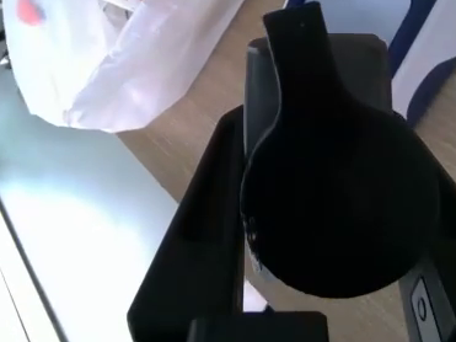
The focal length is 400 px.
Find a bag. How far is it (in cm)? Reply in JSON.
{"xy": [107, 67], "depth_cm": 30.2}
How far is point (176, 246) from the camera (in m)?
0.08
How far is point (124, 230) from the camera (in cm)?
159.0
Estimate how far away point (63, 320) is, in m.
1.74
